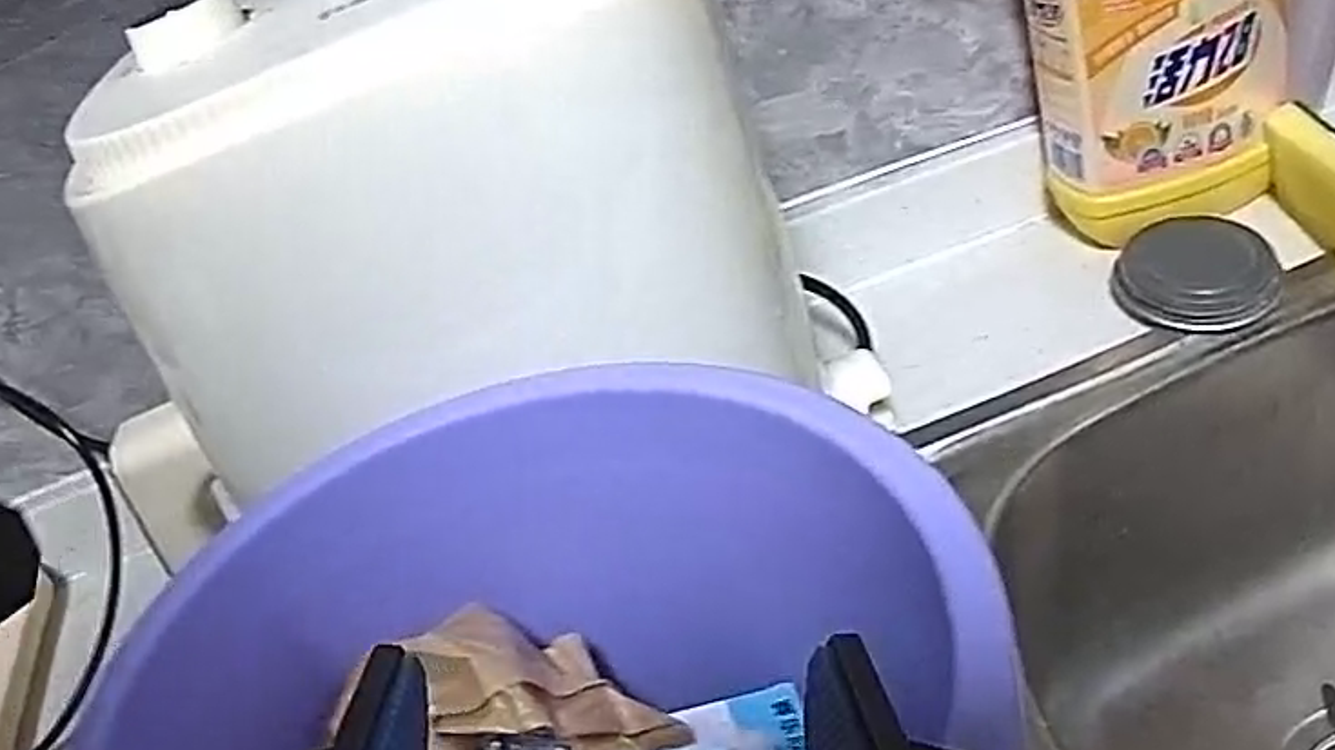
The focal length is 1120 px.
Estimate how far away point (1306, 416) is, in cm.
46.1
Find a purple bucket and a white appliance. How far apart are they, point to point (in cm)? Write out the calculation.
Purple bucket: at (705, 522), depth ~ 27.3 cm
White appliance: at (453, 151), depth ~ 26.8 cm
Offset in the image plane ~ 11.0 cm
Depth offset = 27.3 - 26.8 = 0.5 cm
Total distance = sqrt(offset in the image plane**2 + depth offset**2) = sqrt(11.0**2 + 0.5**2) = 11.0 cm
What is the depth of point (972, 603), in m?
0.181
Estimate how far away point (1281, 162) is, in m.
0.480
